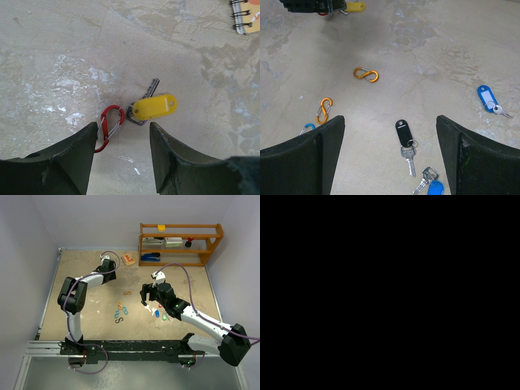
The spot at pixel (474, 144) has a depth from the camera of 3 inches.
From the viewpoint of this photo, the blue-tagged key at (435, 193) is 10 inches away.
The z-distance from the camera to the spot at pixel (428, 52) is 13 inches.
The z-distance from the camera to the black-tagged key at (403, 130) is 12 inches.
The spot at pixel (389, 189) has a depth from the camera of 11 inches.
